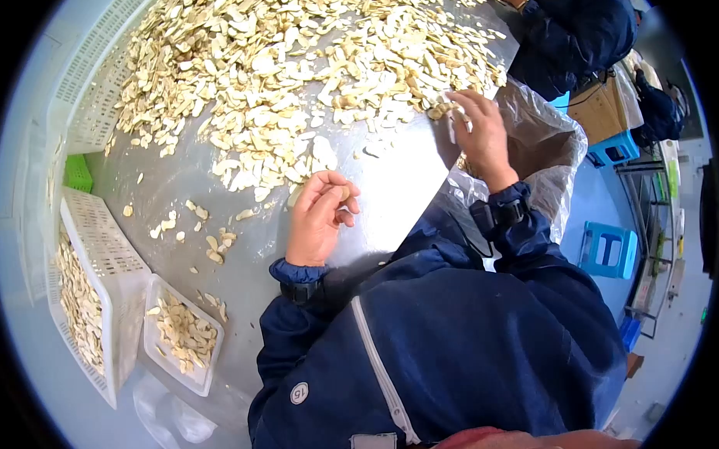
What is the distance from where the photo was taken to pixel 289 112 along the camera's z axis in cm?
35.1

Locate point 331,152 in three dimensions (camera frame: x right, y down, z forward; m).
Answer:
(-0.045, -0.116, 0.371)

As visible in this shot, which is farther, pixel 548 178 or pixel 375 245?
pixel 548 178

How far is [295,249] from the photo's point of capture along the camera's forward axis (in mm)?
316

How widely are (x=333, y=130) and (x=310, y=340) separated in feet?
1.05

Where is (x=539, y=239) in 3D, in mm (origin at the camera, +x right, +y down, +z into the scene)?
(291, 26, 304)

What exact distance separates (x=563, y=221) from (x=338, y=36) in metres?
0.67

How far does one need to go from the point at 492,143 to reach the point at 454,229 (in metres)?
0.20

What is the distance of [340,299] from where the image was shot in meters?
0.34

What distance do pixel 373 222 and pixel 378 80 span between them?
24.8cm

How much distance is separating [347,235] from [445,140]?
0.792 ft

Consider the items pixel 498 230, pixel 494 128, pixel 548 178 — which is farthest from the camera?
pixel 548 178

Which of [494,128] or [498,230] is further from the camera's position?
[498,230]

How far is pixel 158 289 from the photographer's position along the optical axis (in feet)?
1.17

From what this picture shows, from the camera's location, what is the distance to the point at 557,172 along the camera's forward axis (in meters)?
0.46

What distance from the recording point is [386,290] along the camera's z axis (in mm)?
267

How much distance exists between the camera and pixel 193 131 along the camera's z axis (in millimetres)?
349

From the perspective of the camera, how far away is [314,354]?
253mm

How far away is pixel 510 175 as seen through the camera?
314 mm

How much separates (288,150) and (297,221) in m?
0.13

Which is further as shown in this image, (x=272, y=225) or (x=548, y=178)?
(x=548, y=178)

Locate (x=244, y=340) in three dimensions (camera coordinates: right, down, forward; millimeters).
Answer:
(-223, 229, 388)

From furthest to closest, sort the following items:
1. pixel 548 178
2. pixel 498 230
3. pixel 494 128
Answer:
pixel 548 178 → pixel 498 230 → pixel 494 128
